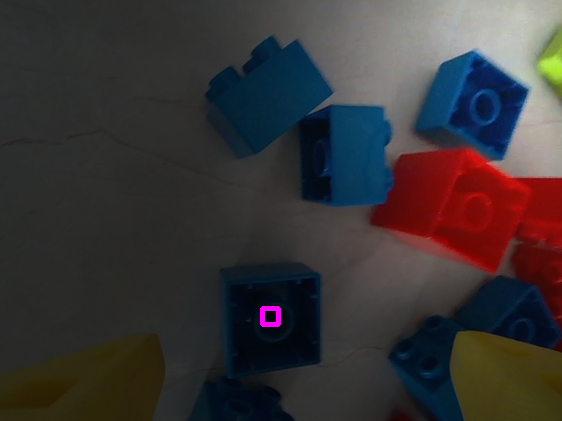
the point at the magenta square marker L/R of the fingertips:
left
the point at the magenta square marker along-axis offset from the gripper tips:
3 cm
